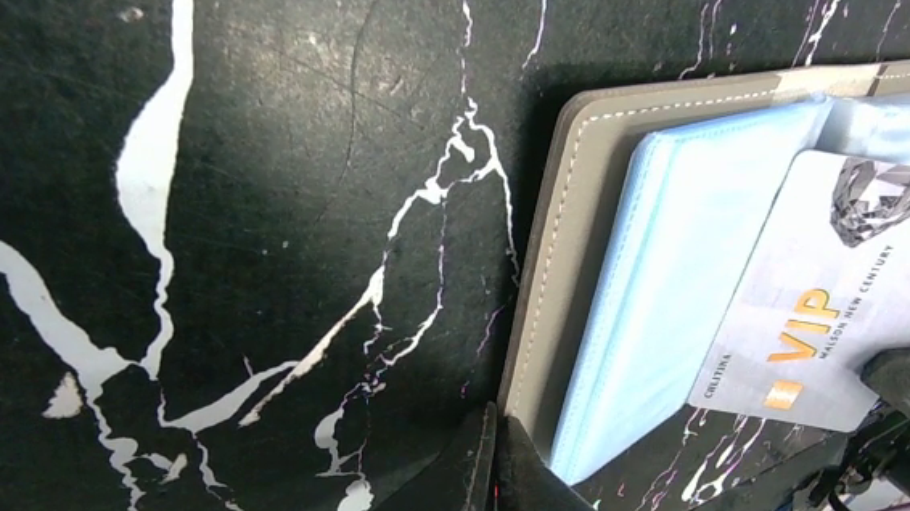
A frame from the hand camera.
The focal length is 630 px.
The lateral correction needed for the whitish credit card at (x=865, y=248) is to the right.
In the gripper's forward direction, the gap from the tips to the whitish credit card at (x=865, y=248) measures 3.8 cm.
